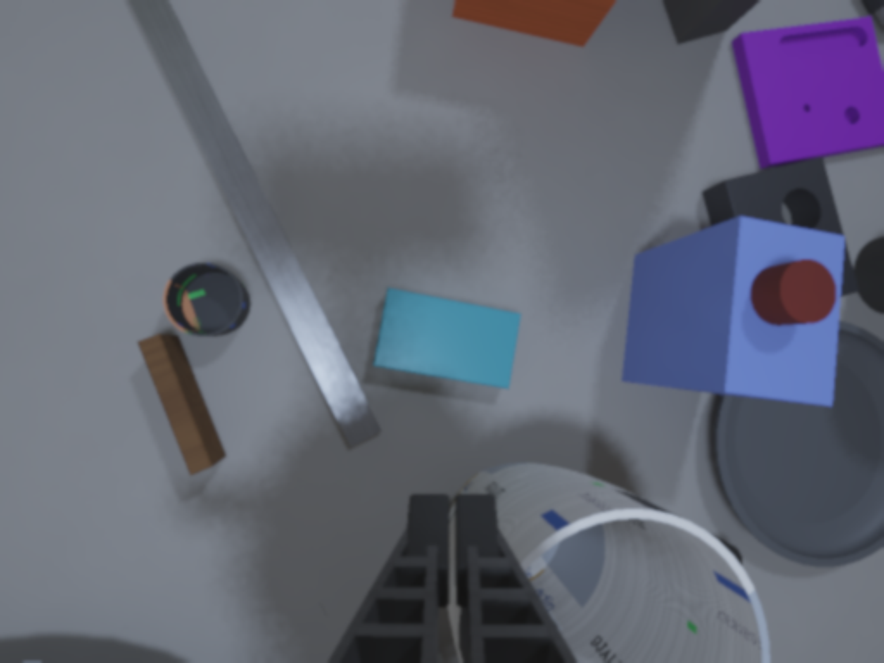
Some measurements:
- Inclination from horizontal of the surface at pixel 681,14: 90°
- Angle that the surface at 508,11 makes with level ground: 90°
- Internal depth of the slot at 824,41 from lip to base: 0.2 inches
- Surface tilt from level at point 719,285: 90°
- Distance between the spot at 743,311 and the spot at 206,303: 9.2 inches
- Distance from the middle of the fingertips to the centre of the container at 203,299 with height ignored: 4.2 inches
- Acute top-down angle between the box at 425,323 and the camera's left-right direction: 10°
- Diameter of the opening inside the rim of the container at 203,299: 1.2 inches
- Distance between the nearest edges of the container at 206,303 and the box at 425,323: 2.4 inches
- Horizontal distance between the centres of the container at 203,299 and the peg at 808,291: 9.1 inches
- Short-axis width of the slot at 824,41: 0.5 inches
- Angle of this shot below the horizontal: 81°
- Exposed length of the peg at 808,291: 0.6 inches
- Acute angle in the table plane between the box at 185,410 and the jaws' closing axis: 69°
